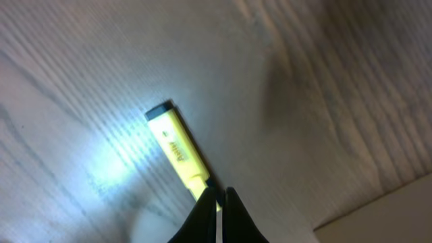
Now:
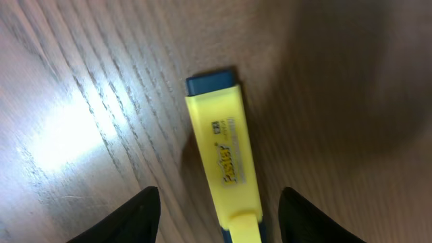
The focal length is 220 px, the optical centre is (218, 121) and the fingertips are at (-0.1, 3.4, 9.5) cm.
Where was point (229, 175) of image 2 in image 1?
[179, 157]
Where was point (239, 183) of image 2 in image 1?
[185, 160]
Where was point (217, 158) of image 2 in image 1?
[170, 149]
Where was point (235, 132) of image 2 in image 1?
[174, 133]
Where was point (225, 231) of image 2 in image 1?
[188, 190]
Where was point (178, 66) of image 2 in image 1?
[142, 107]
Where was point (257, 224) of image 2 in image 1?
[204, 181]
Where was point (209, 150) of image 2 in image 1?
[165, 146]
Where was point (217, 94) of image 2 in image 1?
[159, 117]
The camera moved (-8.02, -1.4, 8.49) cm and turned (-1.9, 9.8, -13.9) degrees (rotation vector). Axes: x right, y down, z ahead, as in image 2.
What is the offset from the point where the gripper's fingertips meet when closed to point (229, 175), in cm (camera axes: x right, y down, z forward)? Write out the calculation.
Match in image 1: (179, 157)
Lens distortion: small
Corrected for the turn = (179, 157) rotated by (1.9, -9.8, 13.9) degrees = (132, 136)
Disparity in x = 132 - 229 = -97 px
Pixels from centre = 132 - 218 = -86 px
Depth = (focal length · move right - pixels from centre · move ahead) / disparity = (220 · (-8.02) - (-86) · 8.49) / (-97) = (-1764.4 - (-730.14)) / (-97) = -1034.26 / (-97) = 10.7 cm
Right of the camera = (x - centre x) · depth / focal length = (229 - 218) · 10.7 / 220 = 0.5 cm
Down from the camera = (y - centre y) · depth / focal length = (175 - 121) · 10.7 / 220 = 2.6 cm
Offset = (right, down, depth) - fingertips = (0.5, 2.6, 10.7) - (-0.1, 3.4, 9.5) = (0.6, -0.8, 1.2) cm
Would closing now pinch that exact spot? maybe
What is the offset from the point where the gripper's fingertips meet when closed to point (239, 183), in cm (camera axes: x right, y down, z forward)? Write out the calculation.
Match in image 1: (185, 160)
Lens distortion: small
Corrected for the turn = (185, 160) rotated by (1.9, -9.8, 13.9) degrees = (138, 140)
Disparity in x = 138 - 239 = -101 px
Pixels from centre = 138 - 218 = -80 px
Depth = (focal length · move right - pixels from centre · move ahead) / disparity = (220 · (-8.02) - (-80) · 8.49) / (-101) = (-1764.4 - (-679.2)) / (-101) = -1085.2 / (-101) = 10.7 cm
Right of the camera = (x - centre x) · depth / focal length = (239 - 218) · 10.7 / 220 = 1.0 cm
Down from the camera = (y - centre y) · depth / focal length = (183 - 121) · 10.7 / 220 = 3.0 cm
Offset = (right, down, depth) - fingertips = (1.0, 3.0, 10.7) - (-0.1, 3.4, 9.5) = (1.1, -0.4, 1.2) cm
Would closing now pinch that exact spot? maybe
